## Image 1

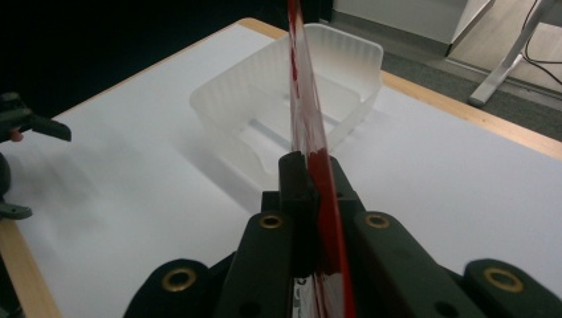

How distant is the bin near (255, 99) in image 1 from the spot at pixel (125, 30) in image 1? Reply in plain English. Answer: Straight-line distance, the spot at pixel (125, 30) in image 1 to the bin near (255, 99) in image 1: 0.875 meters.
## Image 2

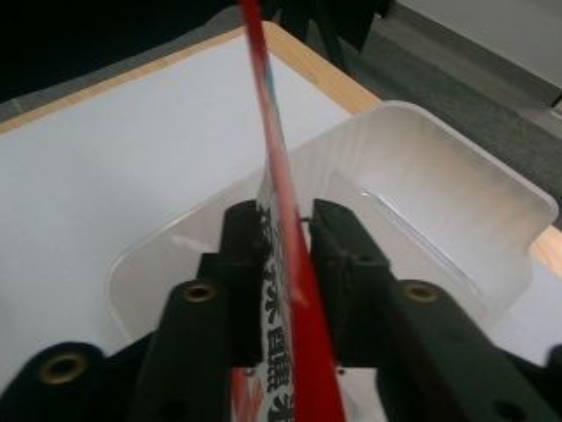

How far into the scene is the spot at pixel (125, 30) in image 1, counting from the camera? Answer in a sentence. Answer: The z-distance from the camera to the spot at pixel (125, 30) in image 1 is 1.005 meters.
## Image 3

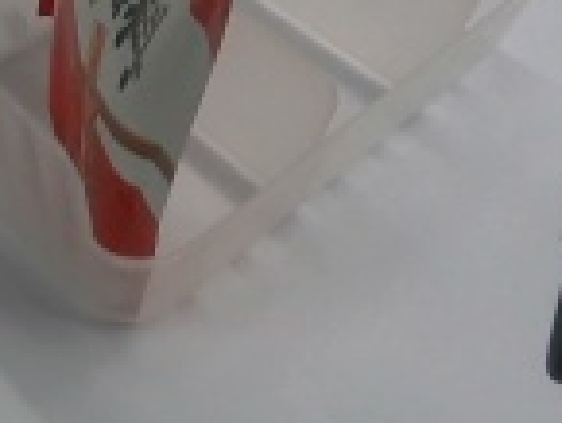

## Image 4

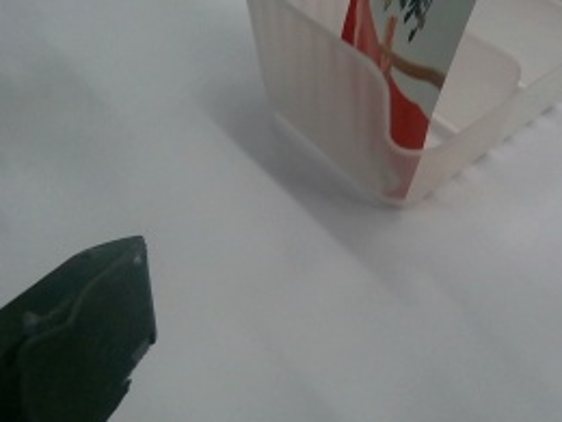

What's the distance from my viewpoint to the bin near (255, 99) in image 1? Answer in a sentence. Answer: The distance between the lens and the bin near (255, 99) in image 1 is 0.397 meters.
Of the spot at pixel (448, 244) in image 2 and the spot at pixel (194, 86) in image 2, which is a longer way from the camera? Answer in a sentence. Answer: When the spot at pixel (448, 244) in image 2 and the spot at pixel (194, 86) in image 2 are compared by camera distance, the farther is the spot at pixel (194, 86) in image 2.
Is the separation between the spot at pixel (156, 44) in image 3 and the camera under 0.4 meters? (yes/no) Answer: Yes.
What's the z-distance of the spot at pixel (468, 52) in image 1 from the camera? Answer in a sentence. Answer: Along the camera's viewing axis, the spot at pixel (468, 52) in image 1 is 1.592 meters out.
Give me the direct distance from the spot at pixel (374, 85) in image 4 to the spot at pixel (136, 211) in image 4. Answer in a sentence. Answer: The distance of the spot at pixel (374, 85) in image 4 from the spot at pixel (136, 211) in image 4 is about 0.147 meters.
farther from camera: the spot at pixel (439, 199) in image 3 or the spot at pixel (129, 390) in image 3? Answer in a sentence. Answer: Out of the spot at pixel (439, 199) in image 3 and the spot at pixel (129, 390) in image 3, the one further from the camera is the spot at pixel (439, 199) in image 3.
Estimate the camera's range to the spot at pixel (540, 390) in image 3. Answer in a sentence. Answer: Measured from the camera, the spot at pixel (540, 390) in image 3 is 0.285 meters away.
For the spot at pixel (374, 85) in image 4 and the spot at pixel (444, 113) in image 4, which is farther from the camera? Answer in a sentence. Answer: Of the spot at pixel (374, 85) in image 4 and the spot at pixel (444, 113) in image 4, the more distant from the viewpoint is the spot at pixel (444, 113) in image 4.
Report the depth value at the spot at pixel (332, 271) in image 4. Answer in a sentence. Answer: Looking through the camera, the spot at pixel (332, 271) in image 4 is about 0.234 meters away.
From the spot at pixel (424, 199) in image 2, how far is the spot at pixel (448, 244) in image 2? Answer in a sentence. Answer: The Euclidean distance from the spot at pixel (424, 199) in image 2 to the spot at pixel (448, 244) in image 2 measures 0.040 meters.
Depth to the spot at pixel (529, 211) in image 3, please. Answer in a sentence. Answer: The range from the camera to the spot at pixel (529, 211) in image 3 is 0.326 meters.
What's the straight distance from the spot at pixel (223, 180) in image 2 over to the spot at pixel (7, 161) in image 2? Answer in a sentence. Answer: The spot at pixel (7, 161) in image 2 lies at a distance from the spot at pixel (223, 180) in image 2 of about 0.197 meters.
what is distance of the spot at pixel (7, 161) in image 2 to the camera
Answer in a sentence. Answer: The spot at pixel (7, 161) in image 2 appears at a camera distance of 0.324 meters.
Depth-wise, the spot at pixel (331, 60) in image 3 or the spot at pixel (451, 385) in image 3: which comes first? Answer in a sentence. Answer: Of the spot at pixel (331, 60) in image 3 and the spot at pixel (451, 385) in image 3, the shallower in depth is the spot at pixel (451, 385) in image 3.
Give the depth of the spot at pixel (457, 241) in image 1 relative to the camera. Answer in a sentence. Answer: Measured from the camera, the spot at pixel (457, 241) in image 1 is 0.301 meters away.
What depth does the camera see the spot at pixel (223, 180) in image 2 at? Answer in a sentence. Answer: In camera coordinates, the spot at pixel (223, 180) in image 2 has a depth of 0.332 meters.
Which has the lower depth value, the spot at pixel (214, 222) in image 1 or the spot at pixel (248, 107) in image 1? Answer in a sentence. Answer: The spot at pixel (214, 222) in image 1 and the spot at pixel (248, 107) in image 1 differ in depth, and the closer of them is the spot at pixel (214, 222) in image 1.
